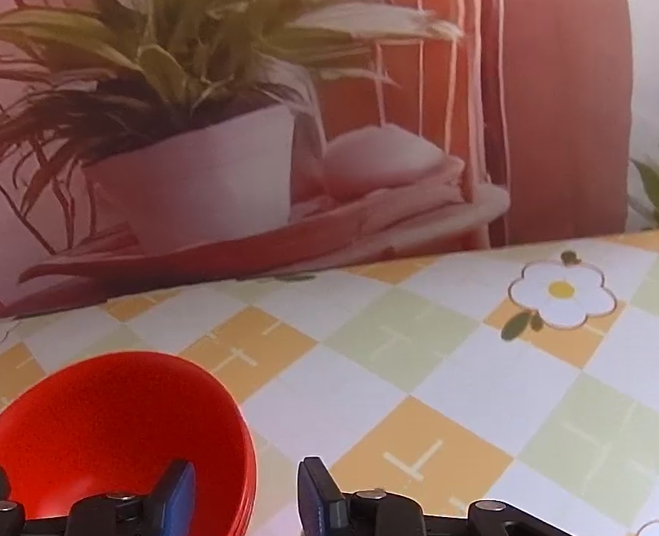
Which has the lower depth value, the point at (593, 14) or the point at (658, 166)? the point at (593, 14)
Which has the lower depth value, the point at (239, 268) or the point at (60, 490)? the point at (60, 490)
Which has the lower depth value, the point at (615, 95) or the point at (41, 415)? the point at (41, 415)
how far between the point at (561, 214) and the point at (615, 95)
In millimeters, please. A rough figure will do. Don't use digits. one hundred eleven millimetres
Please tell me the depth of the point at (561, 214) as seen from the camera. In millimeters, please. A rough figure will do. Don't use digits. four hundred twenty-five millimetres
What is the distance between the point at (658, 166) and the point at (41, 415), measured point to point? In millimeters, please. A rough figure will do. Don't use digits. four hundred seventy-five millimetres
